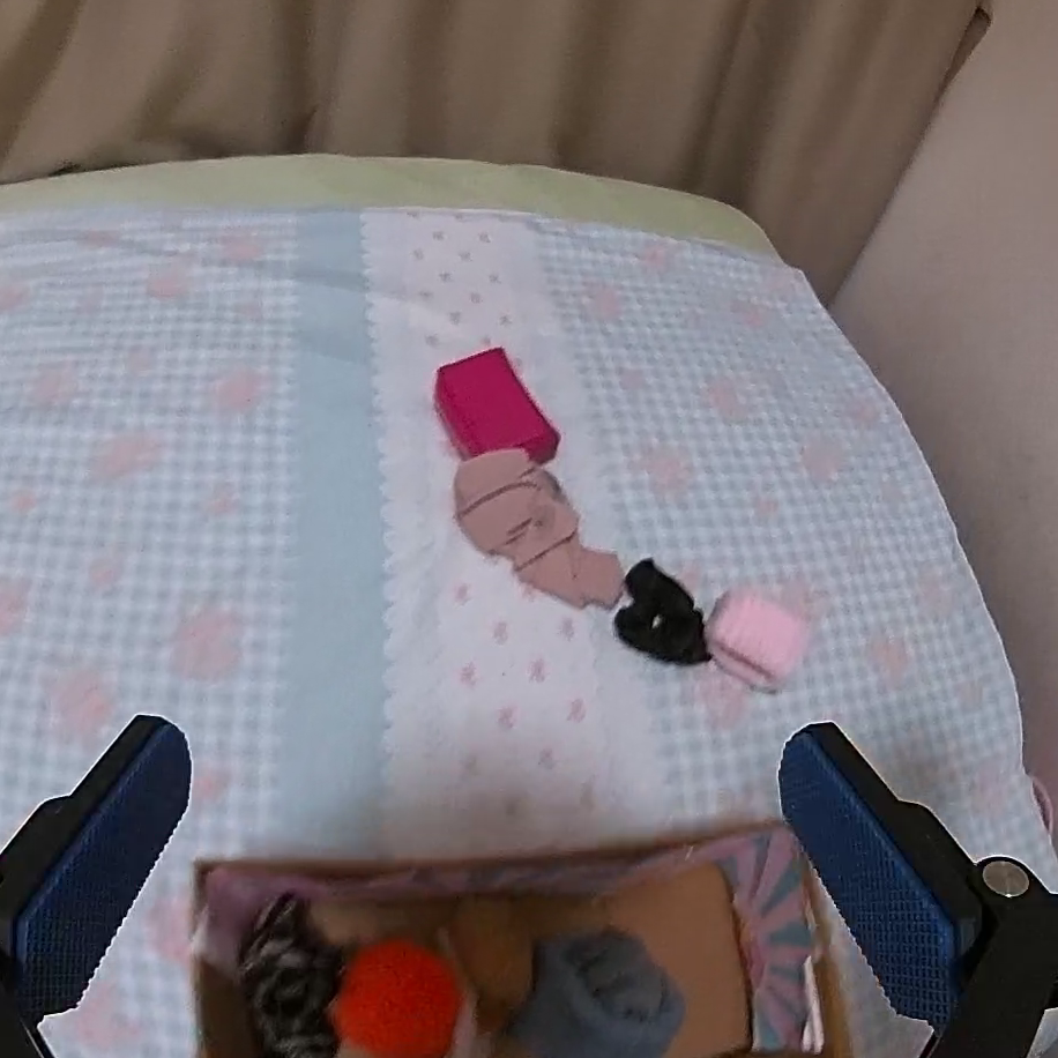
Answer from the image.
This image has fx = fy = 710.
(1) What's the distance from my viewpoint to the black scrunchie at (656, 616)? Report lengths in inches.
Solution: 19.0 inches
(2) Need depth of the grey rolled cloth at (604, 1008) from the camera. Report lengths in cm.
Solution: 29.4 centimeters
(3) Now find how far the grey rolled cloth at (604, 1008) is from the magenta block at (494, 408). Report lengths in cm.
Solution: 41.0 centimeters
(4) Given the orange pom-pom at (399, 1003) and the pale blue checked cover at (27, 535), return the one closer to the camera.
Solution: The orange pom-pom
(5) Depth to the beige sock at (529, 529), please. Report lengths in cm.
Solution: 49.5 centimeters
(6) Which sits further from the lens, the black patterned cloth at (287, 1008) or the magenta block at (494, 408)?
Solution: The magenta block
